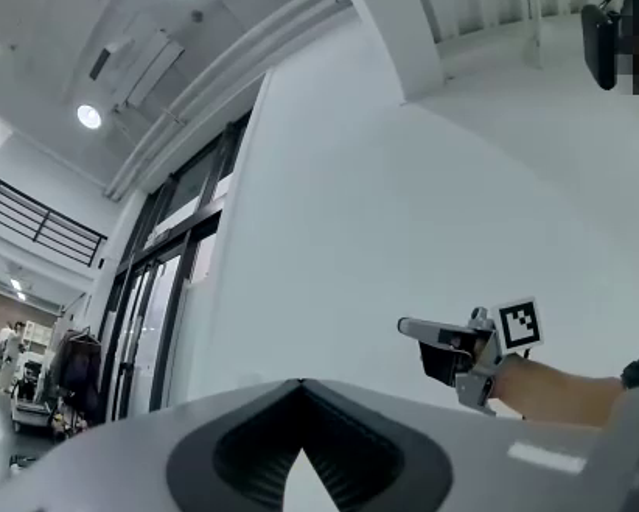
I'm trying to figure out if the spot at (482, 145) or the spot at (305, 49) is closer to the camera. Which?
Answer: the spot at (482, 145)
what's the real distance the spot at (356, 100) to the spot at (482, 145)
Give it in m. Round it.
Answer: 0.80 metres
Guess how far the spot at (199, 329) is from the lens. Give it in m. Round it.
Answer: 1.00 metres
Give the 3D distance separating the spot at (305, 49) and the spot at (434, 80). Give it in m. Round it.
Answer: 2.38 metres
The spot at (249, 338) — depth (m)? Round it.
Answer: 0.87 metres
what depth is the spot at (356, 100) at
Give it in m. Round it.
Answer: 1.21 metres
